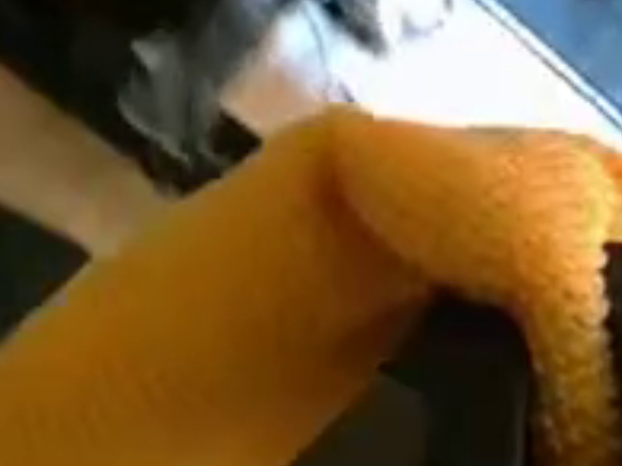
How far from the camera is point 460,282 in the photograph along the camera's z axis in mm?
87

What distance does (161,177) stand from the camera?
0.65 m

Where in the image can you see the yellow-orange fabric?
(409, 308)

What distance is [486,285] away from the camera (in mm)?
85

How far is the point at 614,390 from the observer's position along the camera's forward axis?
7.8 cm

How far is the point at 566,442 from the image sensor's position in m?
0.08

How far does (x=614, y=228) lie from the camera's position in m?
0.09

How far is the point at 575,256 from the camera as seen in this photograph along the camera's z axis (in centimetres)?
8.4

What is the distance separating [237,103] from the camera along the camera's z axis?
28.50 inches
